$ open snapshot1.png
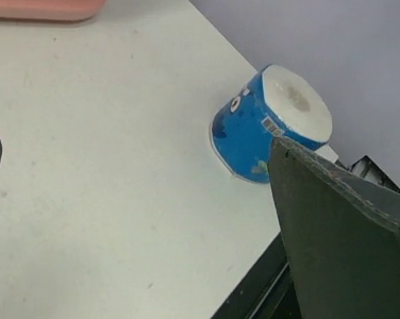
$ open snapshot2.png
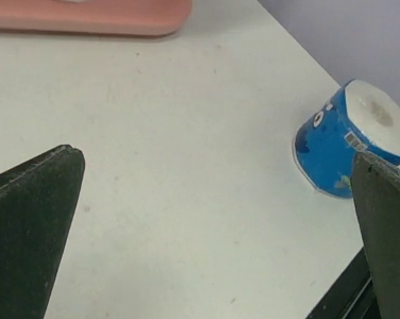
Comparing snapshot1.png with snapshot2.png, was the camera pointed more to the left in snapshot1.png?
no
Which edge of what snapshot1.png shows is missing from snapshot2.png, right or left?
right
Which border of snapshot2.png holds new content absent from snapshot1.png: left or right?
left
